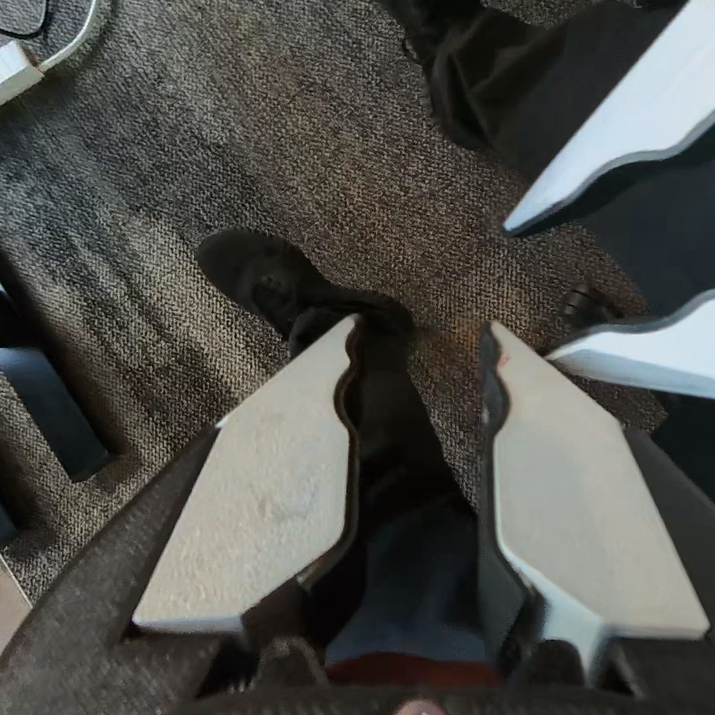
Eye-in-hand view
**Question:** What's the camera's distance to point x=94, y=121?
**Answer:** 0.878m

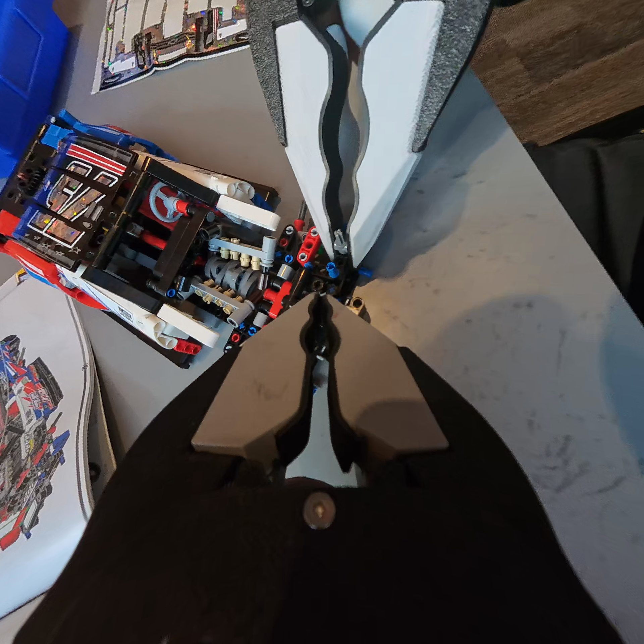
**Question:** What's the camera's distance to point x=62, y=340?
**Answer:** 0.226m

